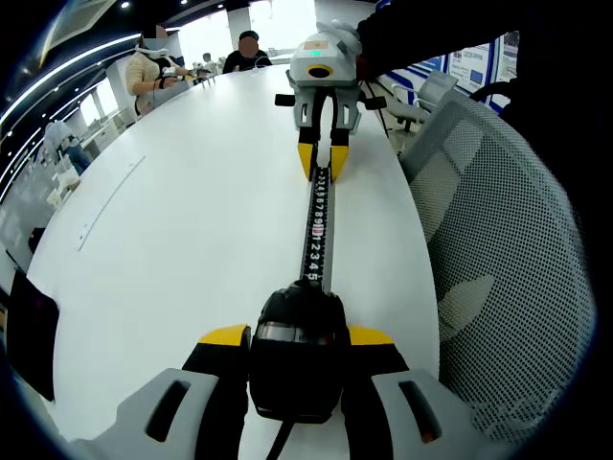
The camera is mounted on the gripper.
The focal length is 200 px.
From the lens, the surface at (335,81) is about 18.6 cm away.
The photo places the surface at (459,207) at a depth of 18.6 cm.
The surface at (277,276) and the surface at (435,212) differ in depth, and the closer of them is the surface at (277,276).
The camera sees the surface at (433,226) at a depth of 22.2 cm.
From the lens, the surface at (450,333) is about 15.1 cm away.
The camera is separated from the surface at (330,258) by 19.4 cm.
